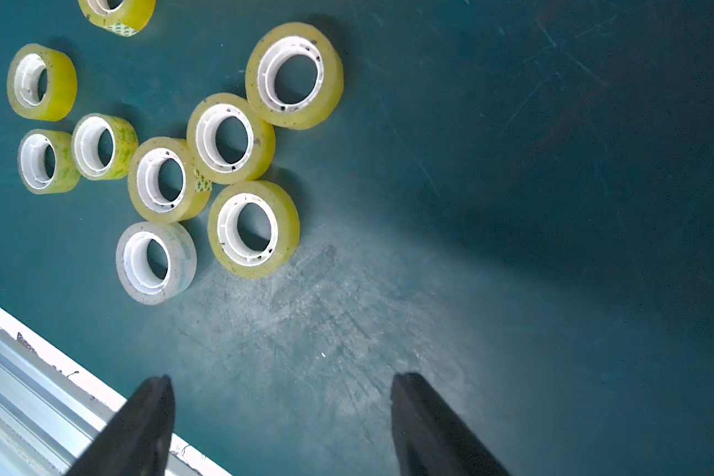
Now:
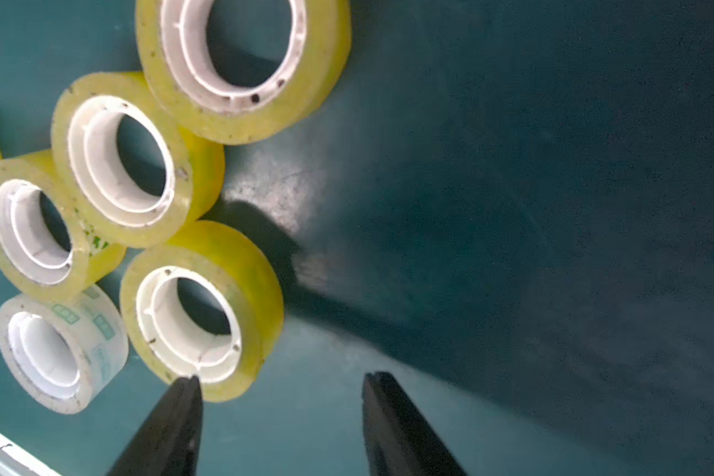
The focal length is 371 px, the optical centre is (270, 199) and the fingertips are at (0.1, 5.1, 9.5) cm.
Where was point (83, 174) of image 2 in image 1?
[200, 145]
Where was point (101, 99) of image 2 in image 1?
[220, 106]
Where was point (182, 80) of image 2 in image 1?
[264, 97]
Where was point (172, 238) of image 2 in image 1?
[246, 177]
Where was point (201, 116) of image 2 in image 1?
[271, 113]
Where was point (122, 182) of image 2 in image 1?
[217, 155]
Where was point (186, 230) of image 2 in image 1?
[254, 176]
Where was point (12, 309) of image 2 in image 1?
[134, 230]
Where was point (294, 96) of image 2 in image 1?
[316, 104]
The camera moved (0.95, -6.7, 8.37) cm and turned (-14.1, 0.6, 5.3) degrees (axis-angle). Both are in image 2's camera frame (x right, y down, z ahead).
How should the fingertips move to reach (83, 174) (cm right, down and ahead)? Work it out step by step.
In image 1: (200, 145)
Lens distortion: small
With the camera's turn undone = (200, 145) rotated by (14.1, -0.6, -5.3) degrees = (182, 54)
Shift in y = 54 − 174 = -120 px
Pixels from centre = 54 − 199 = -145 px
Depth = (focal length × move down − pixels from centre × move ahead) ÷ shift = (371 × (-6.7) − (-145) × 8.37) ÷ (-120) = (-2485.7 − (-1213.65)) ÷ (-120) = -1272.05 ÷ (-120) = 10.6 cm
Right of the camera = (x − centre x) × depth ÷ focal length = (83 − 270) × 10.6 ÷ 371 = -5.3 cm
Down from the camera = (y − centre y) × depth ÷ focal length = (174 − 199) × 10.6 ÷ 371 = -0.7 cm
From the fingertips = (right, down, depth) − fingertips = (-5.3, -0.7, 10.6) − (0.1, 5.1, 9.5) = (-5.4, -5.8, 1.1) cm
Would closing now pinch that exact spot? no
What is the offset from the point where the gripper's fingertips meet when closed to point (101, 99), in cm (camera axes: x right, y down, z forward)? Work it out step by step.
In image 1: (220, 106)
Lens distortion: small
With the camera's turn undone = (220, 106) rotated by (14.1, -0.6, -5.3) degrees = (197, 6)
Shift in x = 197 − 101 = 96 px
Pixels from centre = 197 − 270 = -73 px
Depth = (focal length × move right − pixels from centre × move ahead) ÷ shift = (371 × 0.95 − (-73) × 8.37) ÷ 96 = (352.45 − (-611.01)) ÷ 96 = 963.46 ÷ 96 = 10.0 cm
Right of the camera ≈ -4.6 cm
Down from the camera ≈ -2.5 cm
From the fingertips = (right, down, depth) − fingertips = (-4.6, -2.5, 10.0) − (0.1, 5.1, 9.5) = (-4.7, -7.6, 0.5) cm
Would closing now pinch that exact spot? no
